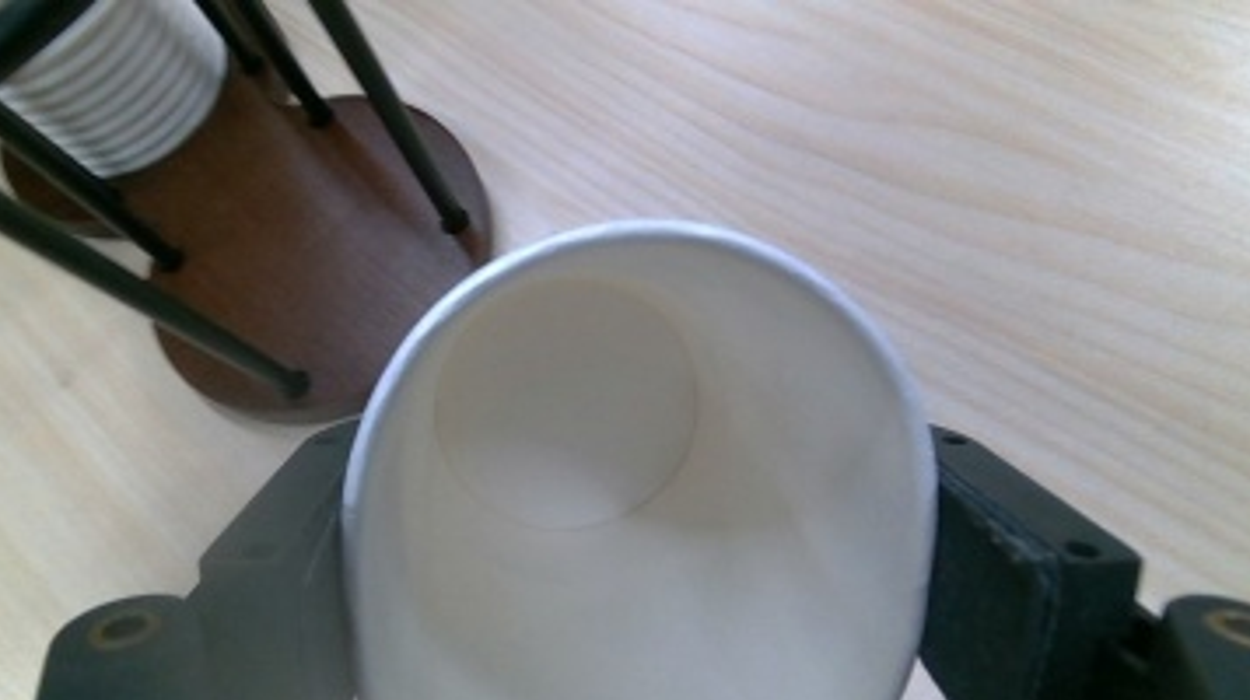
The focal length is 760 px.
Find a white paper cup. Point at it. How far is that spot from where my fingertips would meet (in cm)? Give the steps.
Where the fingertips would meet: at (626, 463), depth ≈ 11.2 cm
White paper cup: at (635, 533), depth ≈ 14.6 cm
Ahead = object depth - fingertip depth = 14.6 - 11.2 = 3.4 cm
Right of the fingertips ≈ 0.4 cm
Down from the fingertips ≈ 1.5 cm
Total distance = sqrt(ahead^2 + right^2 + down^2) = sqrt(3.4^2 + 0.4^2 + 1.5^2) = 3.7 cm
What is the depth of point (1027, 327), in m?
0.188
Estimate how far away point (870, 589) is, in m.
0.088
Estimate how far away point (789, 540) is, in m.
0.103
